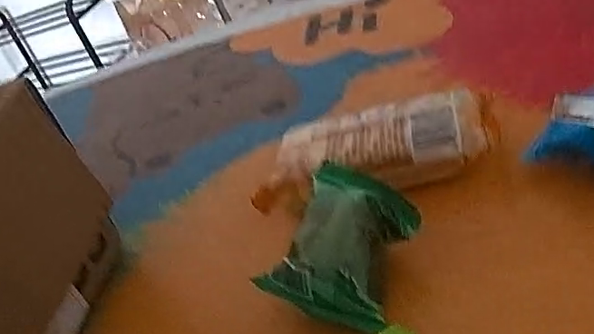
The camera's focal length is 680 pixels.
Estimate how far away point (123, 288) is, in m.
0.294
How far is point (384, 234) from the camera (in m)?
0.239
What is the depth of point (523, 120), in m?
0.296
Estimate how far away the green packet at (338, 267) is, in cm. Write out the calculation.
True span: about 5.2 cm
Opposite edges: (313, 315), (383, 183)
Apparent span = sqrt((383 - 313)^2 + (315 - 183)^2) = 149 px
Depth = focal length * true span / apparent span = 680 * 5.2 / 149 = 23.7 cm
